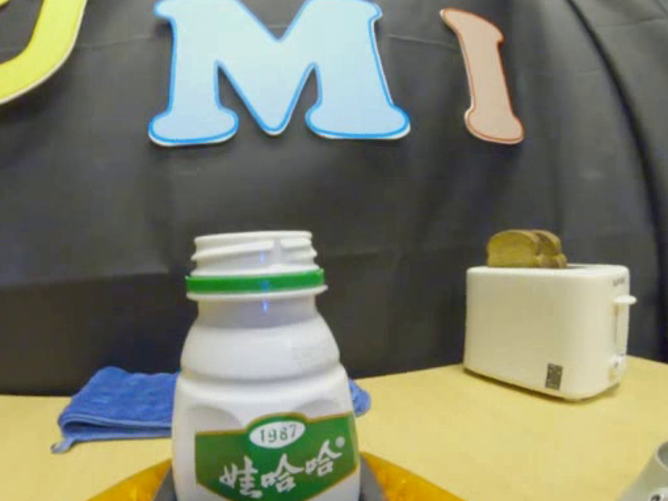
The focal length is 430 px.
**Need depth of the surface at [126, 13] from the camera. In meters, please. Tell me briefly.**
It's about 0.540m away.

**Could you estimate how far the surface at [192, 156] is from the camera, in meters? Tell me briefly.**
It's 0.561m away.

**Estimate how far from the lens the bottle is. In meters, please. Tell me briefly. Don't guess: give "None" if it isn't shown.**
That's 0.095m.

